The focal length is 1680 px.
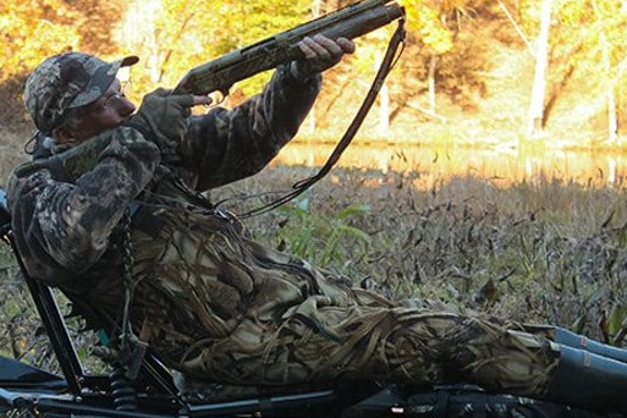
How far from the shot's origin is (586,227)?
12598 millimetres

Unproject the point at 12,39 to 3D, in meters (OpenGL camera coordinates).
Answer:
(-7.09, 3.99, -39.32)

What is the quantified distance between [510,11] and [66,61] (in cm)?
4298

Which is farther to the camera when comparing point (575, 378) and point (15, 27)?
point (15, 27)

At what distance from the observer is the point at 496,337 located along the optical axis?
18.7 ft

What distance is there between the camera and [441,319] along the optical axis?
5720 mm

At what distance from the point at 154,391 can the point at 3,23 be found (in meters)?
33.3

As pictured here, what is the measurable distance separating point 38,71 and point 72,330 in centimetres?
365

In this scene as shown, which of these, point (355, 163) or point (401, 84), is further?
point (401, 84)

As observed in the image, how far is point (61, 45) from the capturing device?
3915 centimetres

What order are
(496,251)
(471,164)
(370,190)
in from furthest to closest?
(471,164), (370,190), (496,251)

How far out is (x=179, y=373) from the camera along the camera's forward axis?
5.98 metres

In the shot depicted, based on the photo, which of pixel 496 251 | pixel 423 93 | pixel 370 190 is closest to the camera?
pixel 496 251

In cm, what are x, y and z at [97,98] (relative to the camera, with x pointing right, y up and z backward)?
(-74, 38, -570)

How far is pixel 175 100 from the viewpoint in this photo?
221 inches

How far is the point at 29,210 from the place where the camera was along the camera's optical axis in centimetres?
548

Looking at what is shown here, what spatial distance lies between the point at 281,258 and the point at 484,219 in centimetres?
683

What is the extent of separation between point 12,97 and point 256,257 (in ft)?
116

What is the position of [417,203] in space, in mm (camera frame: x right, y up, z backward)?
(895, 47, -14516)

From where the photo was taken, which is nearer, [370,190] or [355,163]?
[370,190]

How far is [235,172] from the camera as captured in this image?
245 inches

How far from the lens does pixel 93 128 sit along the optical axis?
579 cm

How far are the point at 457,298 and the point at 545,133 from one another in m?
34.6
